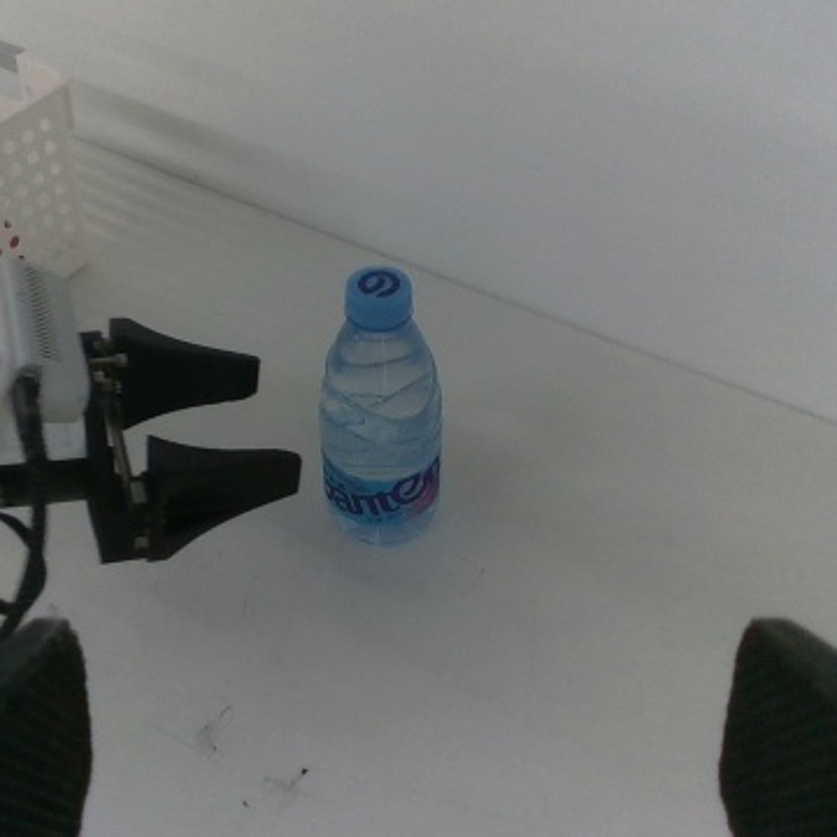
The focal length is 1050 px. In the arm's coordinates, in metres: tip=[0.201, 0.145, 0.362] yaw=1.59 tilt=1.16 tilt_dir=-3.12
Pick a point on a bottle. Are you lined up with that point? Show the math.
Bottle: pixel (382, 408)
Spot straight below the gripper: below the picture
Offset right in the picture ≈ 0.005 m
Offset up in the picture ≈ 0.309 m
Picture right, in the arm's axes = (cos(yaw), sin(yaw)) = (cos(1.59), sin(1.59)) = (-0.019, 1.000)
Picture up, in the arm's axes = (-sin(yaw), cos(yaw)) = (-1.000, -0.019)
Move = offset right × picture right + offset up × picture up = 0.005 × (-0.019, 1.000) + 0.309 × (-1.000, -0.019) = (-0.309, -0.001) m
Goal = tip + move = (0.201, 0.145) + (-0.309, -0.001) = (-0.108, 0.144) m
Distance to move = √((-0.309)² + (-0.001)²) = 0.309 m
Lined up (within 0.02 m)? 0.309 ≥ 0.02, so no
